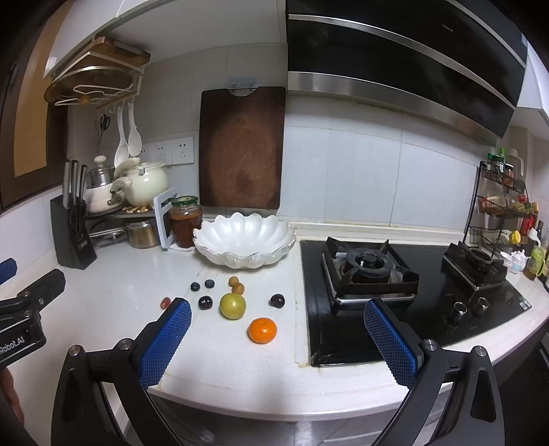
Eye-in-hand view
line length the green fruit at (231, 304) to the stove at (445, 299)	49.7 centimeters
the green fruit at (231, 304) grip opening	4.7 centimeters
